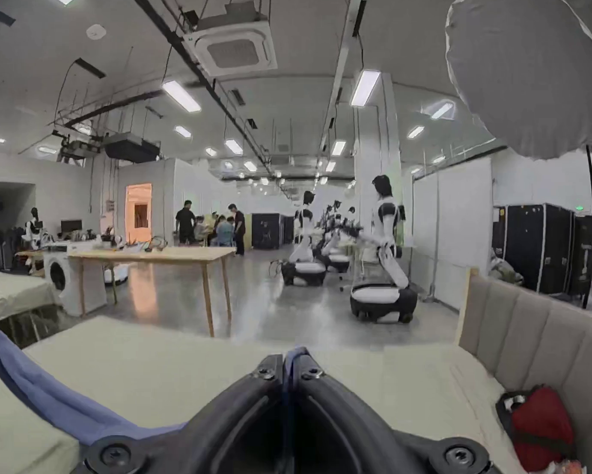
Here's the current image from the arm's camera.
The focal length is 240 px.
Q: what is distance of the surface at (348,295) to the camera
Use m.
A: 3.26
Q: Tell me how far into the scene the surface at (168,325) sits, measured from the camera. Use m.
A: 2.16
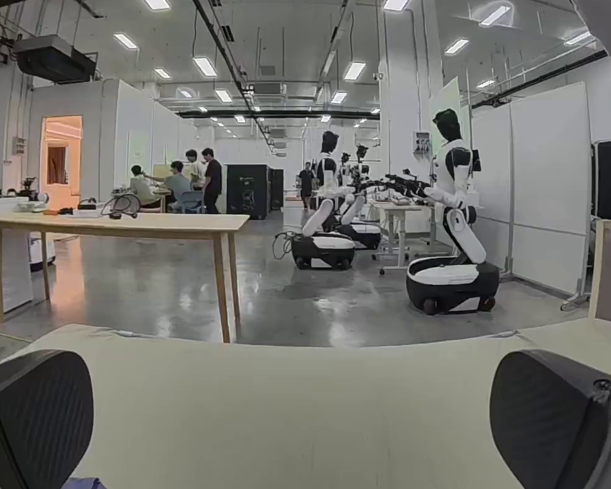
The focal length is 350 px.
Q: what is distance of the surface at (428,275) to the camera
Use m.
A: 2.51
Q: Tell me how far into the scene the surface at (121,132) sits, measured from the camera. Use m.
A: 6.18
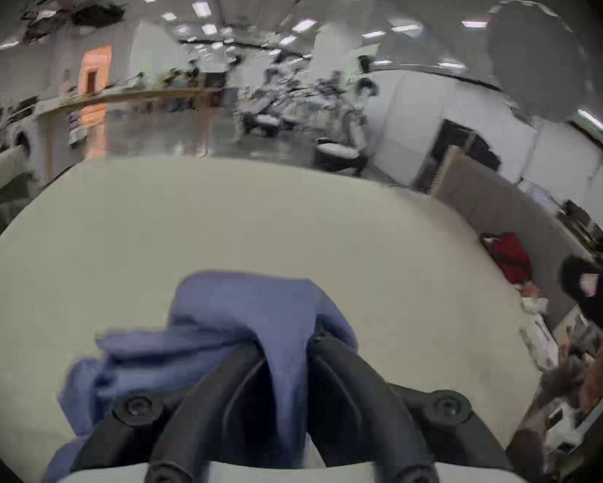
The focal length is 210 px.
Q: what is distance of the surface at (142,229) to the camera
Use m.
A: 0.37
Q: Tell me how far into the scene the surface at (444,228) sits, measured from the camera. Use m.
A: 0.85
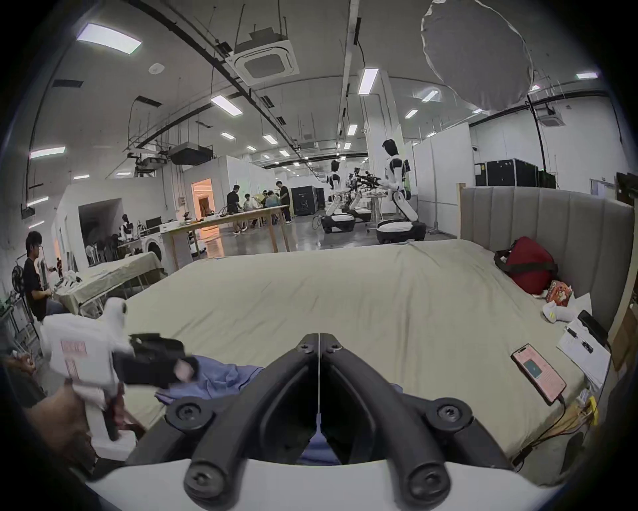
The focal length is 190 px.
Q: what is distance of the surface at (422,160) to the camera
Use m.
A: 2.99
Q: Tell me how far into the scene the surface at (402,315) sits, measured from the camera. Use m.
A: 0.45
